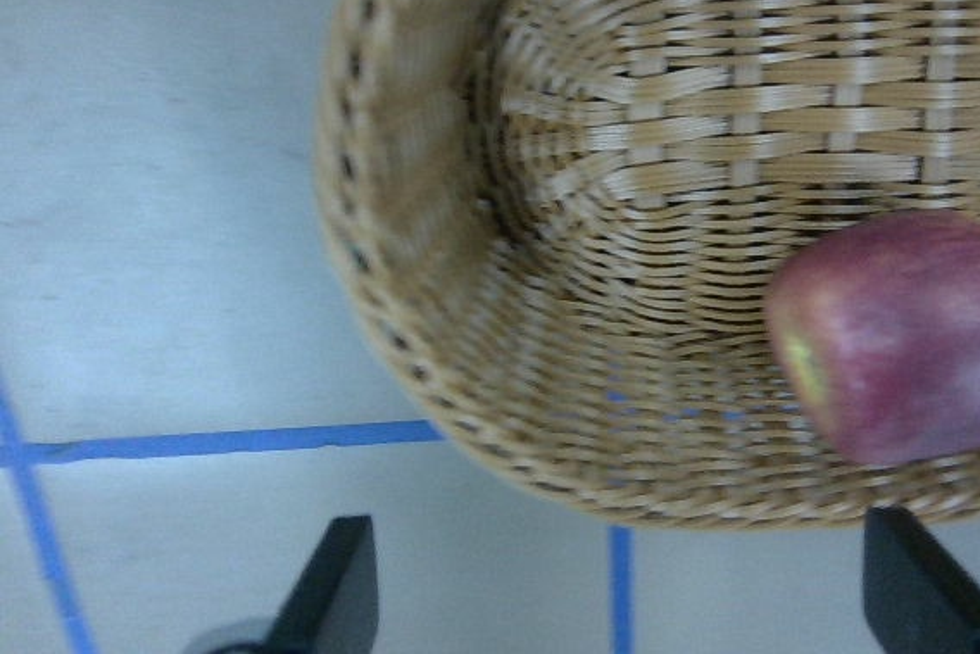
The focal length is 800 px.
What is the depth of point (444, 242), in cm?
24.6
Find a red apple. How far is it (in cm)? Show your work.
Position in the image: (910, 342)
Endpoints: (854, 224), (967, 450)
Size in the image = sqrt((967 - 854)^2 + (450 - 224)^2) = 253 px
Physical size ≈ 7.3 cm
Distance = focal length * physical size / size in the image = 800 * 7.3 / 253 = 23.1 cm
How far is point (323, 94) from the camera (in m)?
0.197
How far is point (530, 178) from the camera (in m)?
0.268
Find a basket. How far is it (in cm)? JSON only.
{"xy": [639, 59], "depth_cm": 25.4}
